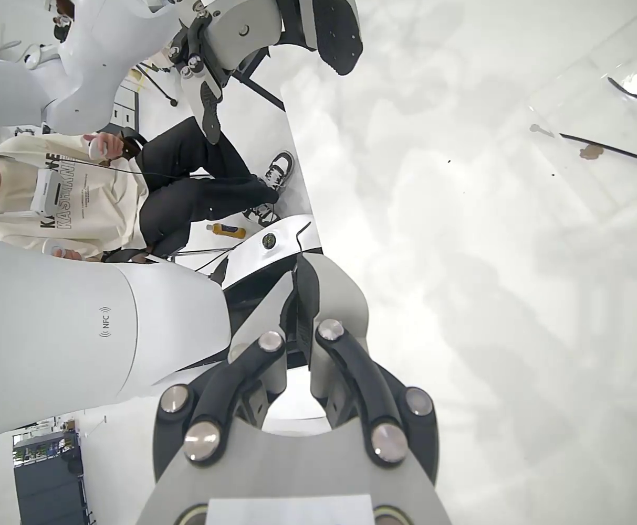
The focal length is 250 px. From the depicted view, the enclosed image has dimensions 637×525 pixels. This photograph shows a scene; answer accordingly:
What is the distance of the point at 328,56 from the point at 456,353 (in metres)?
0.262

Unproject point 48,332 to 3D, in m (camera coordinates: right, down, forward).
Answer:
(-0.301, 0.080, 0.256)

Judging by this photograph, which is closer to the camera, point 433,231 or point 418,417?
point 418,417

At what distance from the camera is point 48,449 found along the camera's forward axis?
7.467ft

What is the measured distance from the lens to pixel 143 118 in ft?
7.428

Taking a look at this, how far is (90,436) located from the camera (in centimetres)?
242.5

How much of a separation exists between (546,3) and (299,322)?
0.319 m

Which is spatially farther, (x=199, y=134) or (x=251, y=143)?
(x=251, y=143)

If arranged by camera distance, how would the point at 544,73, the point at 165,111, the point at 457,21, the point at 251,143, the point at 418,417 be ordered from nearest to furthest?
the point at 418,417
the point at 544,73
the point at 457,21
the point at 251,143
the point at 165,111

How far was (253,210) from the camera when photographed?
43.06 inches

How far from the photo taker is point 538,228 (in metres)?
0.190

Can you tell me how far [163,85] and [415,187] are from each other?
8.736ft

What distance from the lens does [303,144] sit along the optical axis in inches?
13.40

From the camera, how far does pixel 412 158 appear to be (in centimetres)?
25.0

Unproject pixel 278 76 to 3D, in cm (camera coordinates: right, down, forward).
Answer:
(-6.4, -29.2, 37.2)

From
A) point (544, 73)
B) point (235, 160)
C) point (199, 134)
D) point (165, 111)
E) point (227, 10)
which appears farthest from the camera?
point (165, 111)

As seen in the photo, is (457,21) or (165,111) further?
(165,111)

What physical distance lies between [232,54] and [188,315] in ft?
1.219

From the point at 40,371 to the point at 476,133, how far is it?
1.642 feet

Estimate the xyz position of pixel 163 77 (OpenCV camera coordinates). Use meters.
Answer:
(-1.353, -1.609, 1.985)

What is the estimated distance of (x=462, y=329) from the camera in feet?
0.730

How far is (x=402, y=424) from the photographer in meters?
0.066

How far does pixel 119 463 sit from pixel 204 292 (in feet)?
9.316
